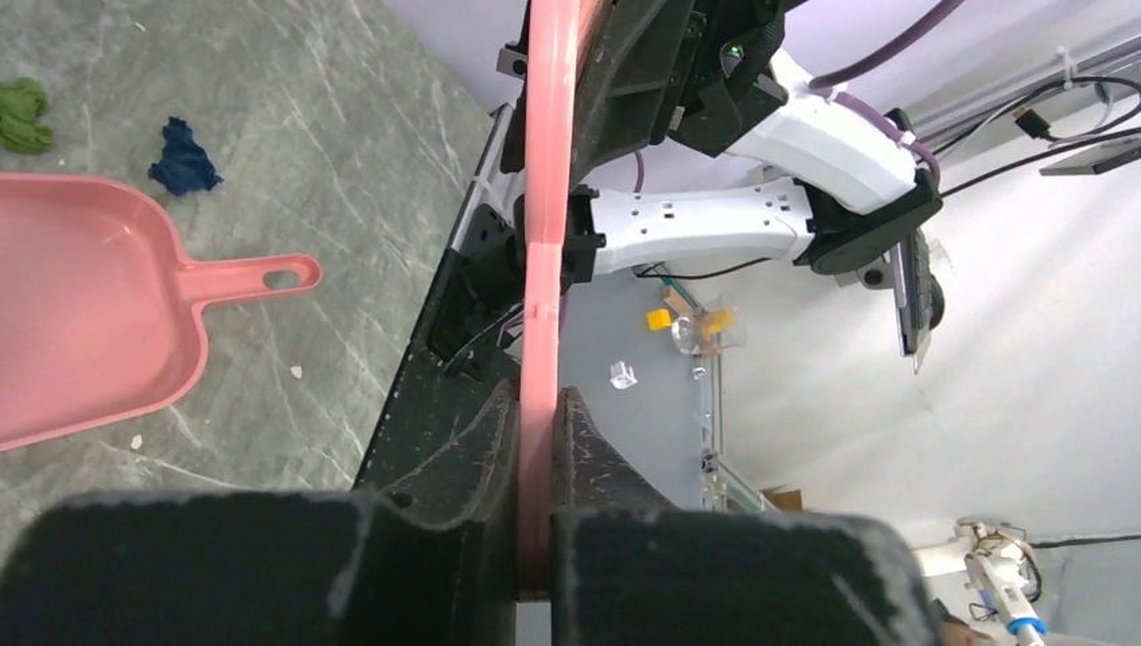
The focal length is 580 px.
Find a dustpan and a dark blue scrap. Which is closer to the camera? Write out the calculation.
Dustpan: at (105, 288), depth ≈ 33.5 cm
Dark blue scrap: at (183, 174), depth ≈ 37.2 cm
Comparison: 33.5 < 37.2
Closer: dustpan
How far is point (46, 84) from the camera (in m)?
0.35
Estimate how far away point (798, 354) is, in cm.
124.5
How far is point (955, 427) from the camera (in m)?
1.34
